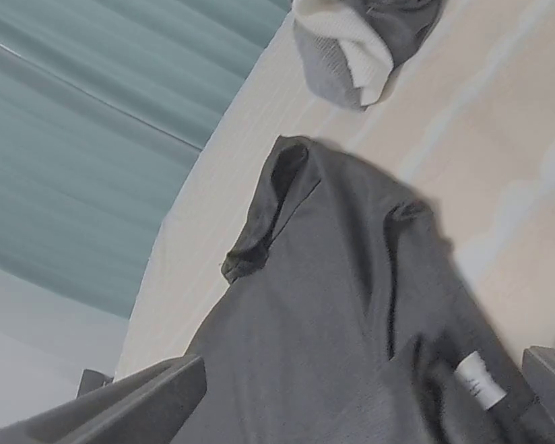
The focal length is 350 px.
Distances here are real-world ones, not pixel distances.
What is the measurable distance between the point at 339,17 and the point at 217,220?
40.3 cm

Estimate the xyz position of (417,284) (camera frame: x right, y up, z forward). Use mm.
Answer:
(63, -30, 150)

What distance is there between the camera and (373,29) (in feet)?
0.755

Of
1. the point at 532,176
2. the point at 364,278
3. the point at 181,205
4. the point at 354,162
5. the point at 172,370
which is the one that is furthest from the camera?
the point at 181,205

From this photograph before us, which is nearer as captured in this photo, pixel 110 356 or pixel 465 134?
pixel 465 134

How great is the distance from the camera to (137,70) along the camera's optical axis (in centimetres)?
150.3

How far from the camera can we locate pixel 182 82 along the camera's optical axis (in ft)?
5.063

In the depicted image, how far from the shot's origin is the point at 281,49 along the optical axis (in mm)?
789

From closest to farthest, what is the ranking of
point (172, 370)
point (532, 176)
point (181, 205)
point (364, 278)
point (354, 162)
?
point (172, 370) < point (532, 176) < point (364, 278) < point (354, 162) < point (181, 205)

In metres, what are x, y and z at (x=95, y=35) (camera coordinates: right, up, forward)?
(-0.852, 0.798, 1.392)

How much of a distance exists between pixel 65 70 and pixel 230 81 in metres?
0.809

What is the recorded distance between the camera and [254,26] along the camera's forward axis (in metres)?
1.386

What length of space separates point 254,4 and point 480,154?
148.9 centimetres

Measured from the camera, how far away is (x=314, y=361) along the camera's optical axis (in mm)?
195

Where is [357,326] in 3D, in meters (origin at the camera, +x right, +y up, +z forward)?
(0.040, -0.054, 0.174)

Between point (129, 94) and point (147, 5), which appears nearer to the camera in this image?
point (147, 5)

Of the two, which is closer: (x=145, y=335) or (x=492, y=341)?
(x=492, y=341)

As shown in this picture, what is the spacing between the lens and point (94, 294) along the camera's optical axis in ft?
7.991

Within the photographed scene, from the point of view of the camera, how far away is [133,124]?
1.674 meters

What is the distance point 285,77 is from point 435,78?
0.435 metres

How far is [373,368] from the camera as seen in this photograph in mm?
153

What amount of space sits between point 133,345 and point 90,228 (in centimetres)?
134.2

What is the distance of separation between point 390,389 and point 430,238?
7.0 cm
